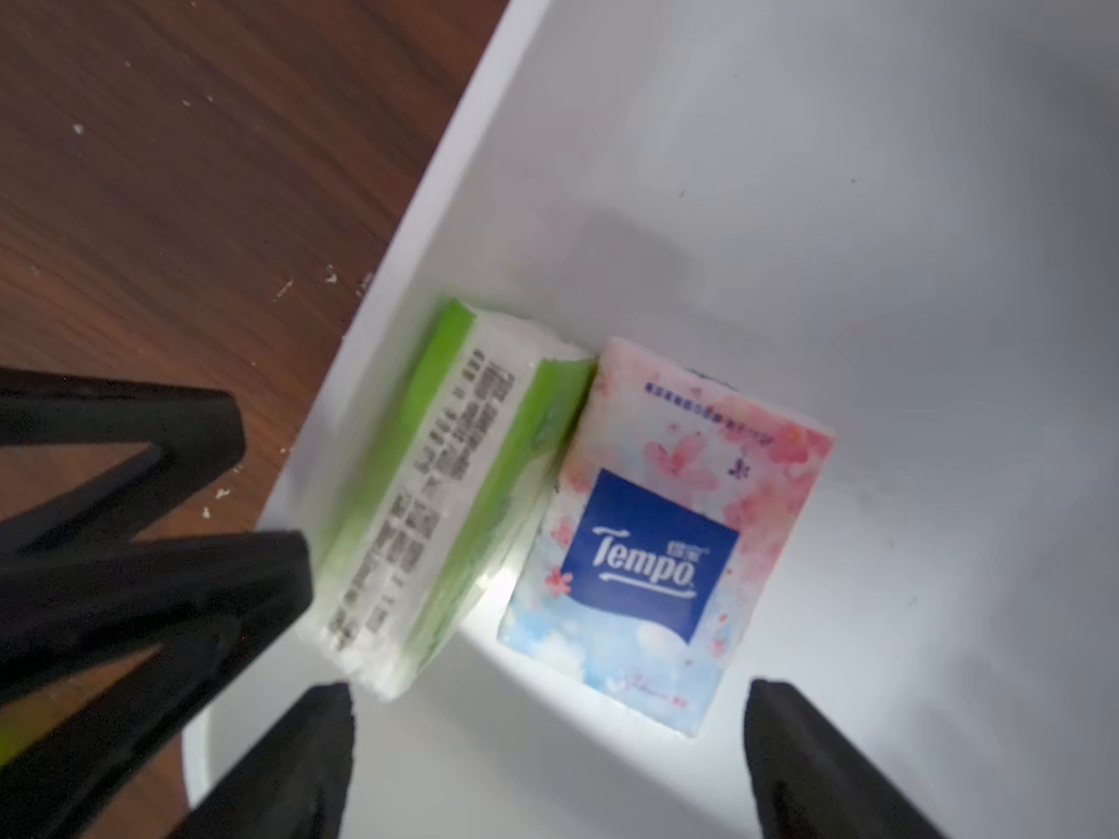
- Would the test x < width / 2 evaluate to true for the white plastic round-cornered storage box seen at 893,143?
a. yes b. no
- b
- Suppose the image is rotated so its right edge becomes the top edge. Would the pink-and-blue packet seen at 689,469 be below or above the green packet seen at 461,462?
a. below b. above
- b
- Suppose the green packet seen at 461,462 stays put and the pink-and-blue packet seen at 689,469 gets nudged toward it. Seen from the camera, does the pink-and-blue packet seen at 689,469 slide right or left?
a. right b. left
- b
